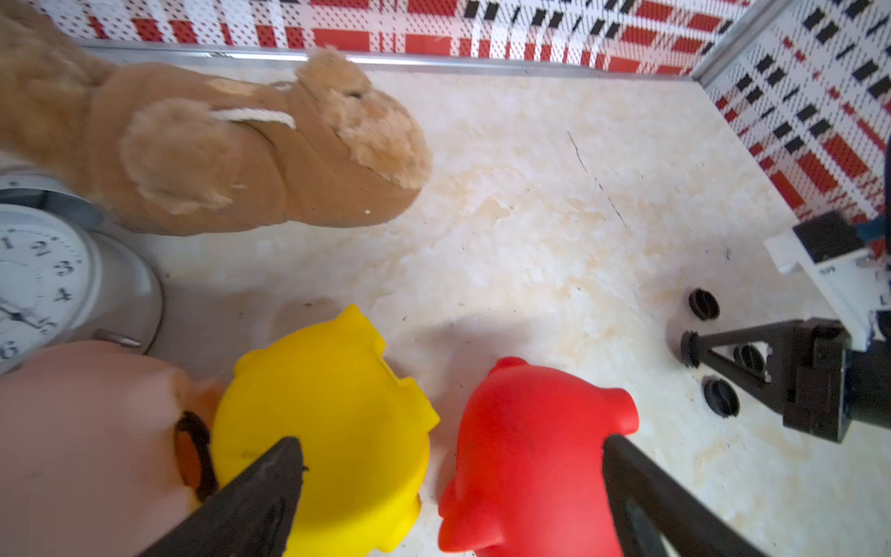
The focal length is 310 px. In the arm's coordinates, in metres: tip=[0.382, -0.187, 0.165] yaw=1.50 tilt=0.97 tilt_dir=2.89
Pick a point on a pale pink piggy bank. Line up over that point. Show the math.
Pale pink piggy bank: pixel (81, 424)
Going straight down, the gripper lands at: (414, 450)
Gap right in the picture ≈ -0.132 m
Gap up in the picture ≈ 0.009 m
Picture right, in the arm's axes = (cos(yaw), sin(yaw)) = (cos(1.50), sin(1.50)) = (0.071, 0.997)
Picture up, in the arm's axes = (-sin(yaw), cos(yaw)) = (-0.997, 0.071)
Move = gap right * picture right + gap up * picture up = -0.132 * (0.071, 0.997) + 0.009 * (-0.997, 0.071) = (-0.018, -0.131) m
Target = tip + move = (0.382, -0.187) + (-0.018, -0.131) = (0.364, -0.318) m
Distance to move = sqrt((-0.018)^2 + (-0.131)^2) = 0.132 m
Lined up before the move (within 0.02 m)? 0.132 >= 0.02, so no
